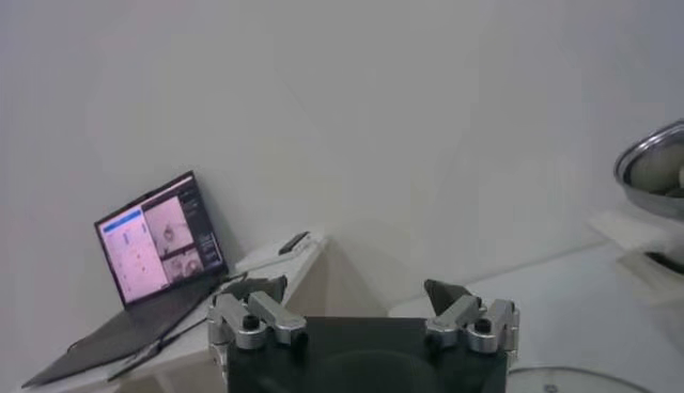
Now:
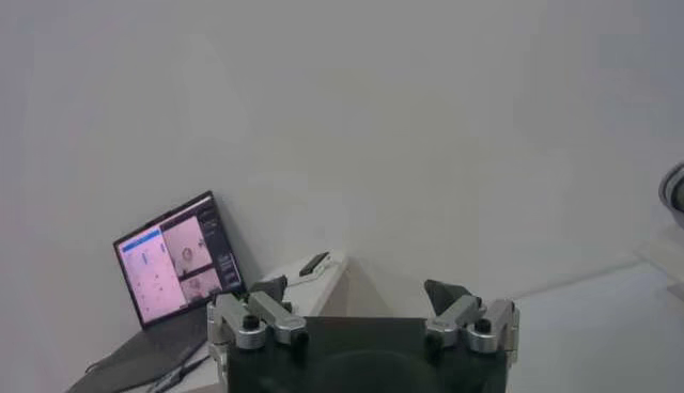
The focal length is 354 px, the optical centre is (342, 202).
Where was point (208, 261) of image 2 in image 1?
[190, 241]
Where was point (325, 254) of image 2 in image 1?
[304, 234]
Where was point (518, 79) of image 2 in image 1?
[494, 61]
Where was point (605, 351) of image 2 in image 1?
[565, 323]
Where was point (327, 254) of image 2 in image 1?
[307, 234]
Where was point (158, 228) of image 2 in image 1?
[139, 208]
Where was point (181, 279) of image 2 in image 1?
[162, 259]
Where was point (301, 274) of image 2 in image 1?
[280, 253]
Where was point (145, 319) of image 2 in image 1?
[127, 299]
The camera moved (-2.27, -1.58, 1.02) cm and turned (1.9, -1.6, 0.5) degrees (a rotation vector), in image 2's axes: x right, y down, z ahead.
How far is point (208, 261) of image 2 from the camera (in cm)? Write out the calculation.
In image 1: (190, 241)
Lens distortion: small
Corrected for the turn = (190, 241) rotated by (-1.9, 1.6, -0.5) degrees = (201, 254)
Parallax in x = 201 - 208 = -7 px, too small to triangulate
Estimated depth ≈ 84.7 cm
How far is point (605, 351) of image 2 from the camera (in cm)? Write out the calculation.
In image 1: (565, 323)
Lens distortion: small
Corrected for the turn = (565, 323) rotated by (-1.9, 1.6, -0.5) degrees = (583, 337)
Parallax in x = 583 - 605 = -22 px
Pixels from centre = 583 - 342 = 241 px
Depth = (focal length * move right - pixels from centre * move ahead) / parallax = (354 * (-2.27) - 241 * 1.02) / (-22) = (-803.58 - 245.82) / (-22) = -1049.4 / (-22) = 47.7 cm
